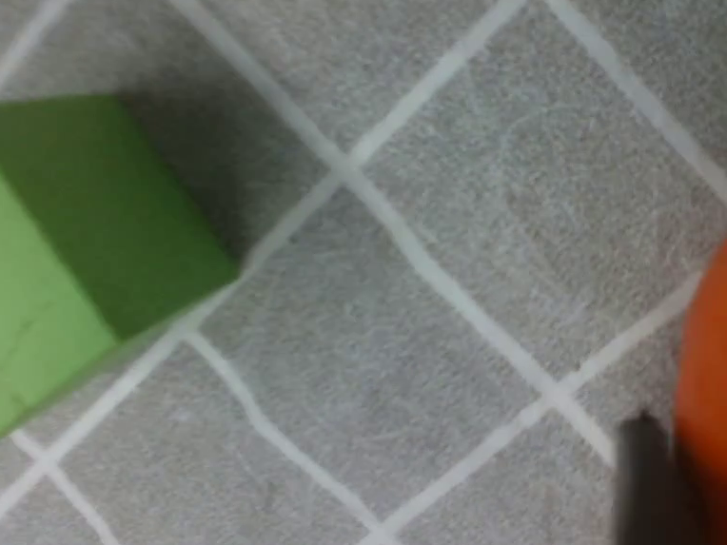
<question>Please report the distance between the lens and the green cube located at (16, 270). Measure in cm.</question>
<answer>The depth is 11.2 cm.</answer>
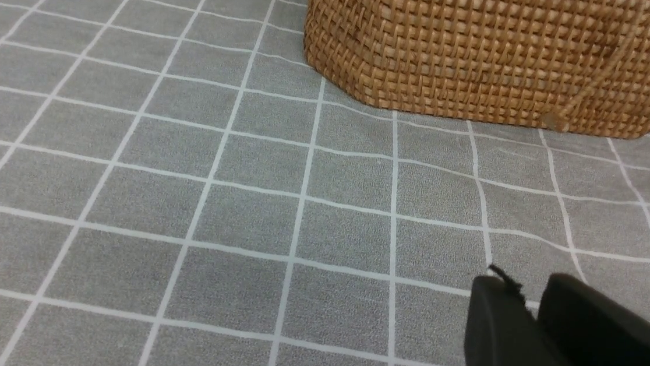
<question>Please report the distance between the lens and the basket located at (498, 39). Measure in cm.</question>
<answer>The depth is 30.0 cm.</answer>
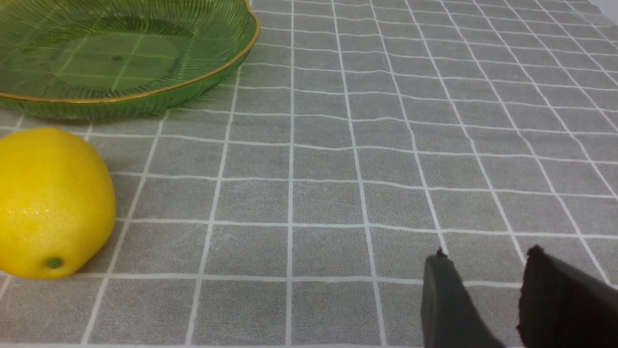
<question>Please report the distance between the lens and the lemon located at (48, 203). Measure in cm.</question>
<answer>The depth is 19.9 cm.</answer>
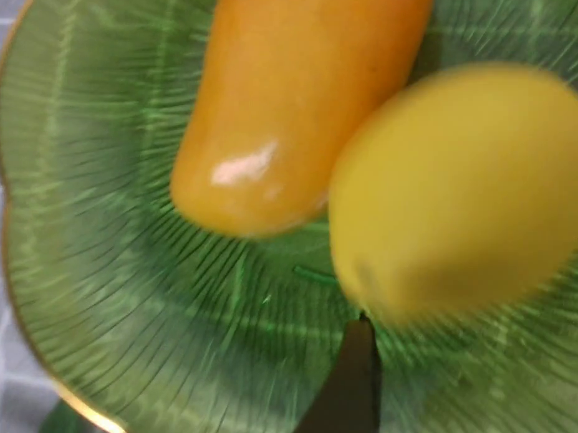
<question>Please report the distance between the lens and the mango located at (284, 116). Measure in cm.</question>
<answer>The depth is 17.6 cm.</answer>
